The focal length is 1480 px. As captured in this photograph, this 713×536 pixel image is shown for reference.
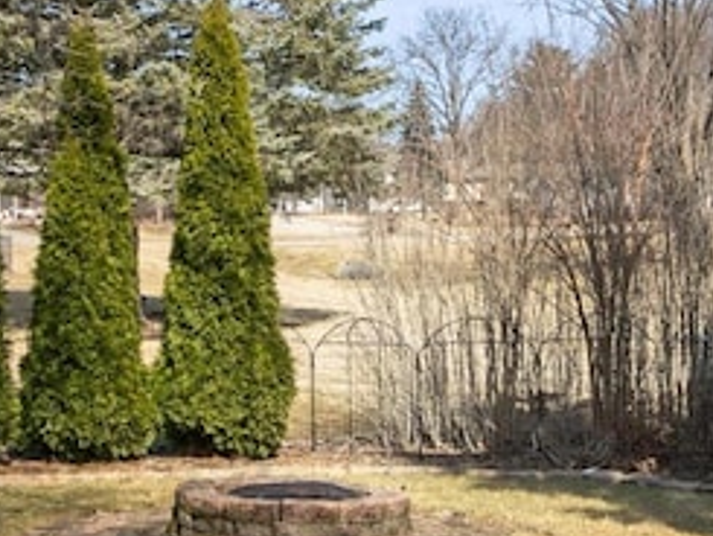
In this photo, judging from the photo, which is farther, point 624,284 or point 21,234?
point 21,234

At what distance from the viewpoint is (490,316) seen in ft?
35.9

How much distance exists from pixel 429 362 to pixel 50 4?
10.2 meters

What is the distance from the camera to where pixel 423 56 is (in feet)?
129

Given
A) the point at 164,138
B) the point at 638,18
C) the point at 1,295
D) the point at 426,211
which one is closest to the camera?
the point at 1,295

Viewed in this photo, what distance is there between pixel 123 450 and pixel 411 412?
7.52 ft

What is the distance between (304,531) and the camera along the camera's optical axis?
7.10m

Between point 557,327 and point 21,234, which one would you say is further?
point 21,234

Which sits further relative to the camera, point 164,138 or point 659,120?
point 164,138

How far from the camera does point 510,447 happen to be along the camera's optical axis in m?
10.8

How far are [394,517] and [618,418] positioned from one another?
11.7 ft

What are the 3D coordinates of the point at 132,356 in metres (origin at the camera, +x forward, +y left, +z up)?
(10.15, 1.54, -0.61)

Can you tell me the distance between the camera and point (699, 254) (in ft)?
34.3

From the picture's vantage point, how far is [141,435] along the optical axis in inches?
401

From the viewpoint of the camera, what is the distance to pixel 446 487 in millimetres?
9504

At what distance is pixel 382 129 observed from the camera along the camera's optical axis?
20.3 m

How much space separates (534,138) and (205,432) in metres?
3.15

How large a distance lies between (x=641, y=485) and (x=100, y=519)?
11.8 feet

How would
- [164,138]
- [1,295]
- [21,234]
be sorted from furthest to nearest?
[21,234] > [164,138] > [1,295]

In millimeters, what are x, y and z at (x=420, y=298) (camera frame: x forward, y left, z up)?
(11327, -484, -230)

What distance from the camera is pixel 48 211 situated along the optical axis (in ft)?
32.9

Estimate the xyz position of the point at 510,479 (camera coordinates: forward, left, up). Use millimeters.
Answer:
(9888, -1015, -1392)

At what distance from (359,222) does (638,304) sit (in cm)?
281
